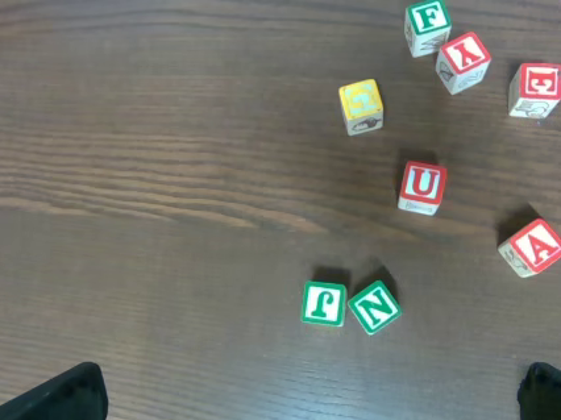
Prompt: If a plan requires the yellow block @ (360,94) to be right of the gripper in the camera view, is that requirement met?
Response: yes

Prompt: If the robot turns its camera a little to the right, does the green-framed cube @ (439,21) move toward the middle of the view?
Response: yes

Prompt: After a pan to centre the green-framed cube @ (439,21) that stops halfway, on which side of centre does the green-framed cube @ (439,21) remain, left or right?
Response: right

